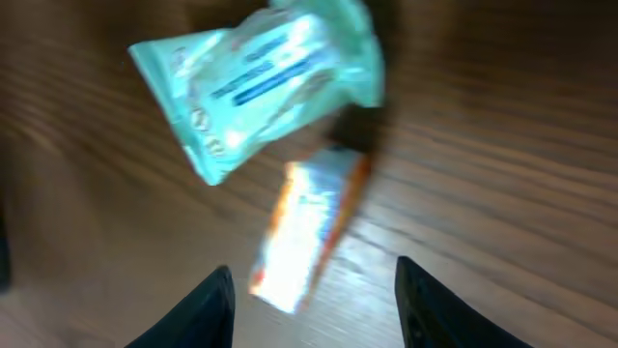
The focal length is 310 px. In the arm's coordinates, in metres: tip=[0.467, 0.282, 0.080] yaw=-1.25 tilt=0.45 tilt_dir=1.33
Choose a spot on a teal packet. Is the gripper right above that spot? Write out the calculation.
Teal packet: pixel (245, 81)
Going straight down, the gripper lands at: (366, 208)
Error right in the picture: about -0.044 m
Error up in the picture: about 0.064 m
Picture right, in the arm's axes = (cos(yaw), sin(yaw)) = (cos(-1.25), sin(-1.25)) = (0.315, -0.949)
Picture up, in the arm's axes = (-sin(yaw), cos(yaw)) = (0.949, 0.315)
Move = error right * picture right + error up * picture up = -0.044 * (0.315, -0.949) + 0.064 * (0.949, 0.315) = (0.047, 0.062) m
Target = tip + move = (0.467, 0.282) + (0.047, 0.062) = (0.514, 0.344) m
Distance to move = sqrt(0.047^2 + 0.062^2) = 0.078 m
Lined up (within 0.02 m)? 0.078 >= 0.02, so no
